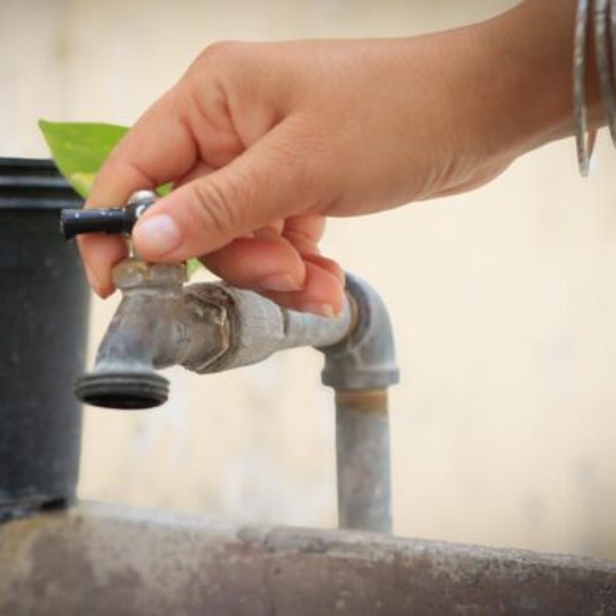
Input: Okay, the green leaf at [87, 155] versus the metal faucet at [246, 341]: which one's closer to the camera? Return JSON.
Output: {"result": "metal faucet"}
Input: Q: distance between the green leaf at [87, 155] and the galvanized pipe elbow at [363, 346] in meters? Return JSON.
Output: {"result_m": 0.123}
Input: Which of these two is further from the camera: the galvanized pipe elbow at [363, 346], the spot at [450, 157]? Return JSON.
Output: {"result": "galvanized pipe elbow at [363, 346]"}
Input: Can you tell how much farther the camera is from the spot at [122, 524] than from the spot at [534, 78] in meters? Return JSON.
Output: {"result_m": 0.206}
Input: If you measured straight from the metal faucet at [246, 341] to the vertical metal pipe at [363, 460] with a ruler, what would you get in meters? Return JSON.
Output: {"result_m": 0.136}
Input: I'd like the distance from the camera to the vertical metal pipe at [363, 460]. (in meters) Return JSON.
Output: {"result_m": 0.639}
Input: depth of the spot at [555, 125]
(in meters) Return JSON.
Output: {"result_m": 0.485}
